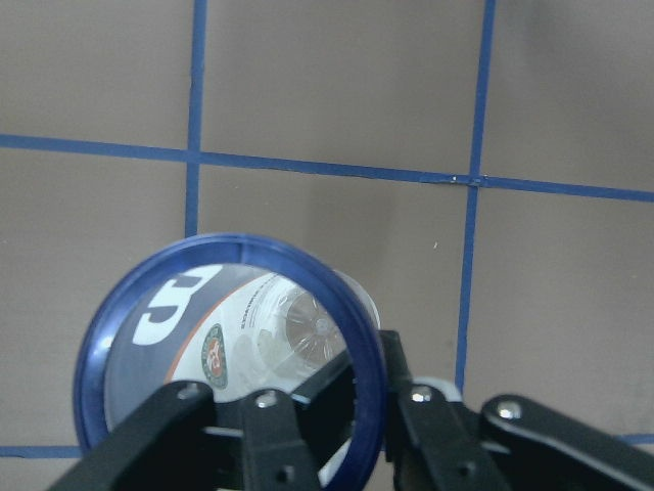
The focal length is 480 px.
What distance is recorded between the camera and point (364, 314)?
135mm

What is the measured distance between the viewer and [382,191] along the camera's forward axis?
411mm

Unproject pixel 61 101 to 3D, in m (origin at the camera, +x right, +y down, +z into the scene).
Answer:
(-0.208, -0.108, 0.362)

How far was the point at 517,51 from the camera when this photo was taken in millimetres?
427

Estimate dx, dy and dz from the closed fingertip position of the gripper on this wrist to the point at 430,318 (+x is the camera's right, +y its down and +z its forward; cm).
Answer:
(7.3, 2.8, 26.5)

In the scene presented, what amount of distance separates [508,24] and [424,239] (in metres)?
0.206

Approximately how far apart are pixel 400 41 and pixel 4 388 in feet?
1.382

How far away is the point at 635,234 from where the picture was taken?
18.07 inches

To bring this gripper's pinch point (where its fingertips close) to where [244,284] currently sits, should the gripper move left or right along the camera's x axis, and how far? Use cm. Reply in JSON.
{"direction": "left", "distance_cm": 4.7}

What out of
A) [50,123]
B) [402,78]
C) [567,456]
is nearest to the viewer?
[567,456]

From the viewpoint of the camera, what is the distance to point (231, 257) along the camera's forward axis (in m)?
0.139

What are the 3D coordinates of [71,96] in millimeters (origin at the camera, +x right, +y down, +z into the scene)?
(-201, -112, 363)

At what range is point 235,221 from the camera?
15.35 inches

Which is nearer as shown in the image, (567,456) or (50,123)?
(567,456)

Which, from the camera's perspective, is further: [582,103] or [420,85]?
[582,103]

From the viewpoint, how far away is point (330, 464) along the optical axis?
0.131 m

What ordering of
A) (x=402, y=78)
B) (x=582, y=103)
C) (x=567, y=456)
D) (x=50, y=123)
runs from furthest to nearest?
(x=582, y=103) > (x=402, y=78) > (x=50, y=123) > (x=567, y=456)

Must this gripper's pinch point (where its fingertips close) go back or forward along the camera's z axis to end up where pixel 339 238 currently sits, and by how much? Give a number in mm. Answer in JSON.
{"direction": "forward", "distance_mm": 247}

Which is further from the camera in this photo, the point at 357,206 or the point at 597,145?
the point at 597,145

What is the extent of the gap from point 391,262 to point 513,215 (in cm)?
12.2

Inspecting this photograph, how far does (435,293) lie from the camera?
42.4cm

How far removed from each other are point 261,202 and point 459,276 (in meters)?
0.187

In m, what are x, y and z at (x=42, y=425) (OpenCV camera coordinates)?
(-0.228, 0.141, 0.371)

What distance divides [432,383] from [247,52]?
1.108 ft

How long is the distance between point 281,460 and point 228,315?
0.108 metres

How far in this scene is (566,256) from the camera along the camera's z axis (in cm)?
44.6

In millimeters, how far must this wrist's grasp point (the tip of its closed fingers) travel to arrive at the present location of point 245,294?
59
